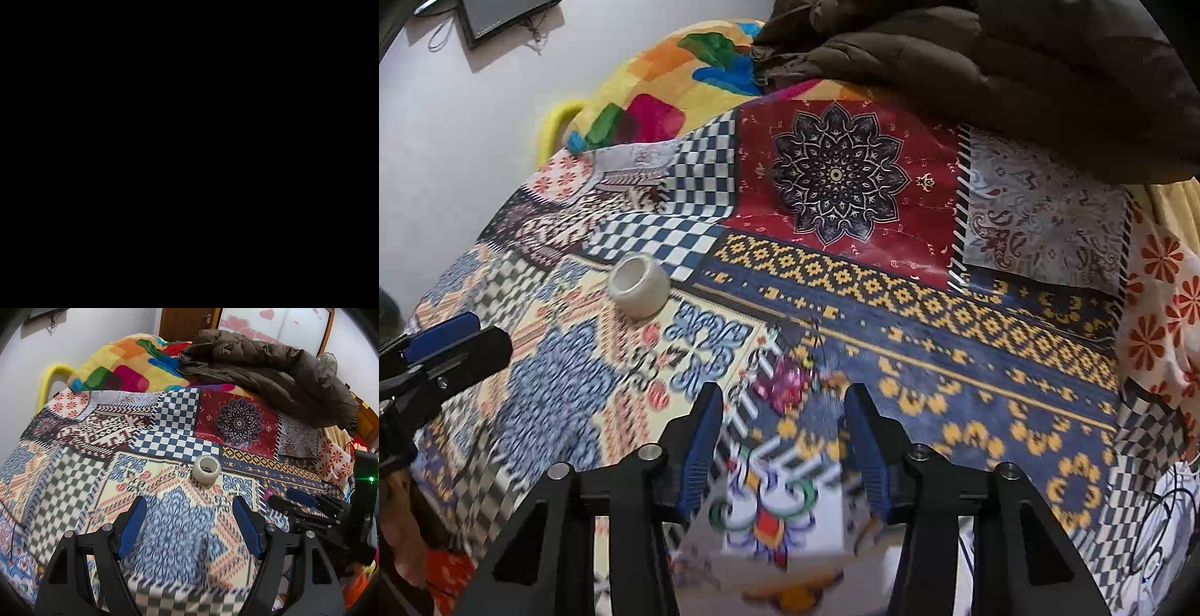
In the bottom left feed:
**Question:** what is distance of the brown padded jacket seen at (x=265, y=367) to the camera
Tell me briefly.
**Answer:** Roughly 26.6 centimetres from the viewpoint.

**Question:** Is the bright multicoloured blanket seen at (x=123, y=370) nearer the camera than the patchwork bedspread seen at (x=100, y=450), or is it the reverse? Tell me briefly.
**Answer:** Closer: the patchwork bedspread

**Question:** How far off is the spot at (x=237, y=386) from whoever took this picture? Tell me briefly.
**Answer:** About 29.8 centimetres from the camera.

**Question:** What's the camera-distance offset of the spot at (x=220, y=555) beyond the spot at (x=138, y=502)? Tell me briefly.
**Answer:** 3.8 centimetres.

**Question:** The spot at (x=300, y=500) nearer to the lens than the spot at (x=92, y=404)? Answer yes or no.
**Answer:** Yes

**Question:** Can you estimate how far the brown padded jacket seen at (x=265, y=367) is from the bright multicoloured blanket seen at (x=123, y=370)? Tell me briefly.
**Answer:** ~40.9 centimetres

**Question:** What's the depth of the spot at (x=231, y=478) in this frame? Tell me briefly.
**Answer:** Looks like 21.9 centimetres.

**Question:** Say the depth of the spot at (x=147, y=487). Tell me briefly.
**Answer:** About 19.4 centimetres.

